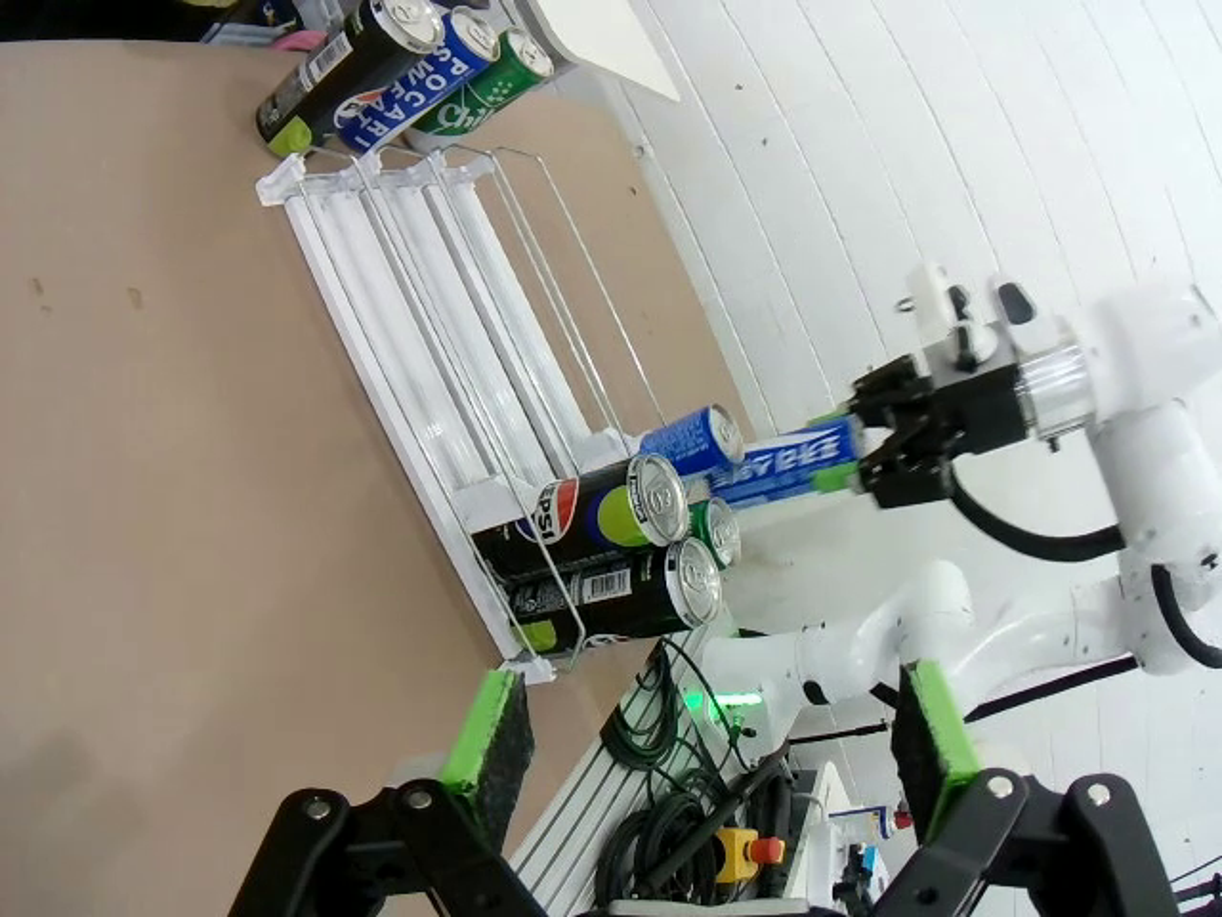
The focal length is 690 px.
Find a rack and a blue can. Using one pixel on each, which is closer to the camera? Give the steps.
Rack: pixel (434, 306), depth ≈ 47.0 cm
Blue can: pixel (701, 440), depth ≈ 51.9 cm
Compare the depths: 47.0 < 51.9
Closer to the camera: rack
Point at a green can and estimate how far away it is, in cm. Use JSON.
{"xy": [524, 65], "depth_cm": 45.6}
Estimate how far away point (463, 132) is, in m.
0.518
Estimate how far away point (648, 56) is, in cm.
129.7
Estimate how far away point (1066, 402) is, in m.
0.417
